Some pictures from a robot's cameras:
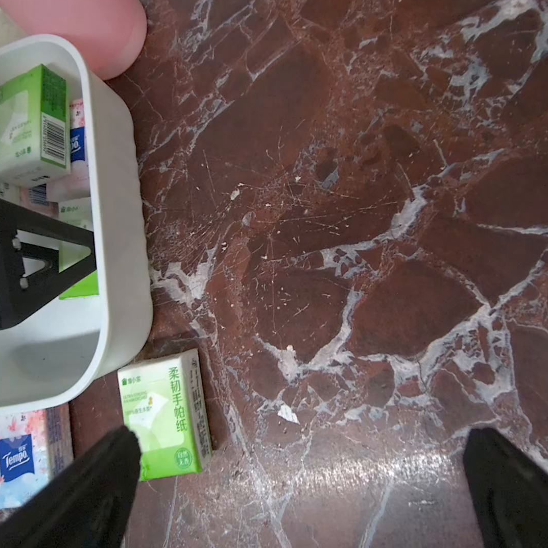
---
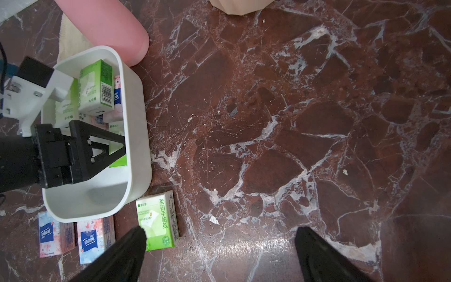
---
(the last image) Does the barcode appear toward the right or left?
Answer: Left
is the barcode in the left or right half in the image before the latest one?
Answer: Left
